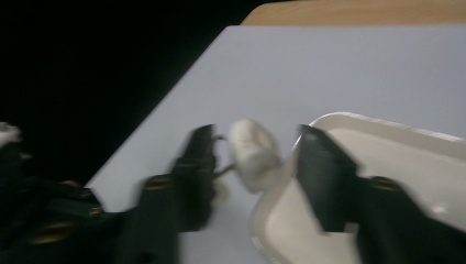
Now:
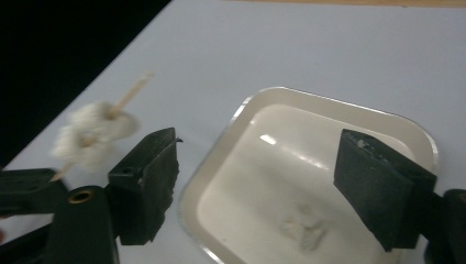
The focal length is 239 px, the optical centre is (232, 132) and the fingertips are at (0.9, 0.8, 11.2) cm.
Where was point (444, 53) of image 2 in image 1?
out of view
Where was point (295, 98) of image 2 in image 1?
[359, 123]
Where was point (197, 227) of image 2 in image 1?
[268, 246]
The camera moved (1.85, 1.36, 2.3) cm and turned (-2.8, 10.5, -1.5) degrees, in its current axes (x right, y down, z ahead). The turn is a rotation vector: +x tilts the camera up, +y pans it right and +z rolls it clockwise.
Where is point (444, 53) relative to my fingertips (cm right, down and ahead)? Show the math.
In image 1: out of view, so can't triangulate
Depth ~ 19.9 cm
Right of the camera ~ 17.8 cm
Down from the camera ~ -6.7 cm
From the fingertips = (right, down, depth) - fingertips = (17.8, -6.7, 19.9) - (0.9, 0.8, 11.2) = (16.9, -7.5, 8.7) cm
Between the fingers? no
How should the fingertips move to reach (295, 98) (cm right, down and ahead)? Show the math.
In image 1: (359, 123)
Lens distortion: small
With the camera's turn undone = (359, 123) rotated by (2.8, -10.5, 1.5) degrees = (308, 115)
Shift in y = 115 - 98 = 17 px
Pixels from centre = 115 - 132 = -17 px
Depth = (focal length * move down - pixels from centre * move ahead) / shift = (239 * 1.36 - (-17) * 2.3) / 17 = (325.04 - (-39.1)) / 17 = 364.14 / 17 = 21.4 cm
Right of the camera = (x - centre x) * depth / focal length = (295 - 232) * 21.4 / 239 = 5.6 cm
Down from the camera = (y - centre y) * depth / focal length = (98 - 132) * 21.4 / 239 = -3.0 cm
From the fingertips = (right, down, depth) - fingertips = (5.6, -3.0, 21.4) - (0.9, 0.8, 11.2) = (4.7, -3.8, 10.2) cm
Between the fingers? no
